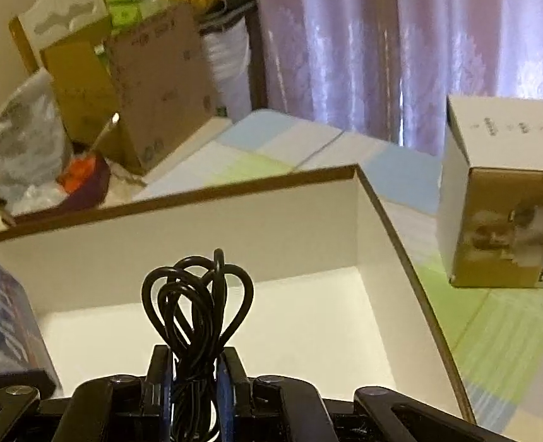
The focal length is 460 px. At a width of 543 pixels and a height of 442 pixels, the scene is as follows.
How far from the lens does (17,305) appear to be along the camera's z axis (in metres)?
0.160

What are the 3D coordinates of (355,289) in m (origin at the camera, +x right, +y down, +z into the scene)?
(0.078, 0.061, 0.425)

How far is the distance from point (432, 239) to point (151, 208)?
0.295 metres

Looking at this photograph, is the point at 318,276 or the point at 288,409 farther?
the point at 318,276

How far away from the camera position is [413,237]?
496mm

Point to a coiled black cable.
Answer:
(196, 313)

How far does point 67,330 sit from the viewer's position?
42.2cm

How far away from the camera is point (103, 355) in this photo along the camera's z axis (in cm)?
39.5

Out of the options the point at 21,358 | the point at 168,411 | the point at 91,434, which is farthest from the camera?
the point at 21,358

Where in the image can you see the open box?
(396, 253)

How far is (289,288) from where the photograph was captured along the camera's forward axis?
0.434 meters

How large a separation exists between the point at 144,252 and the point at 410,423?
35.0cm

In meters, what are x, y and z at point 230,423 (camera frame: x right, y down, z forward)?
(-0.007, 0.039, 0.086)

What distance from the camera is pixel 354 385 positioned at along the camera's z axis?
0.351 meters

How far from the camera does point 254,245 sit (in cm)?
40.4

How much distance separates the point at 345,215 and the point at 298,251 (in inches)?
2.04

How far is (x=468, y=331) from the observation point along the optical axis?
0.394m

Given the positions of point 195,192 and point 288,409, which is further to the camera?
point 195,192

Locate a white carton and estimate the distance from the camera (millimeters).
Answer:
[541,199], 356 millimeters

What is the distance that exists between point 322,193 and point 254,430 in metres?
0.312
